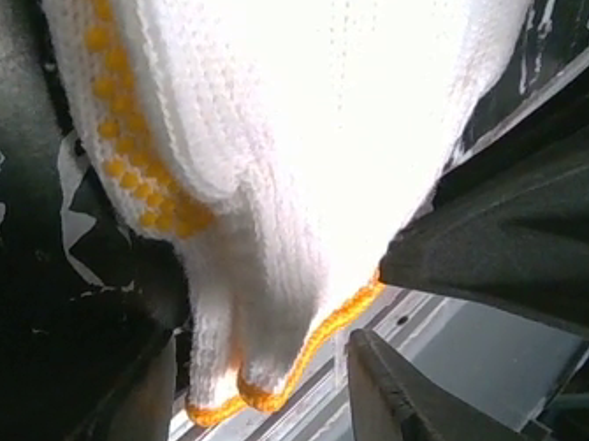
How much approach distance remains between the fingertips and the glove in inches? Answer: 0.5
